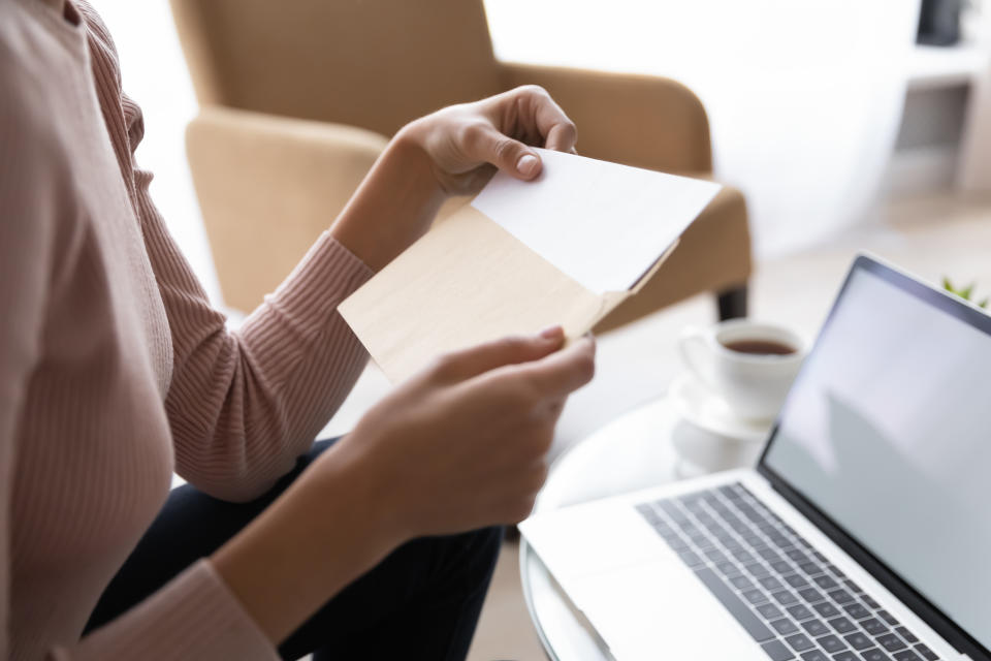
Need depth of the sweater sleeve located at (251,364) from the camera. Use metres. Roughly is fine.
The estimated depth of the sweater sleeve located at (251,364) from the camera is 1.00 metres.

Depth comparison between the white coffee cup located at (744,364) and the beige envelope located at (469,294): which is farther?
Between the white coffee cup located at (744,364) and the beige envelope located at (469,294), the more distant from the lens is the white coffee cup.

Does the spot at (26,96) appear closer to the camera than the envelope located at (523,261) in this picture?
Yes.

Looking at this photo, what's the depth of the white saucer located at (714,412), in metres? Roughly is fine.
The white saucer located at (714,412) sits 1.14 metres from the camera.

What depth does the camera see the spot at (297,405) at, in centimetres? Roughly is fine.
Along the camera's viewing axis, the spot at (297,405) is 100 centimetres out.

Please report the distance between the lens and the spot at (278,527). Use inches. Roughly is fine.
The z-distance from the camera to the spot at (278,527) is 29 inches.

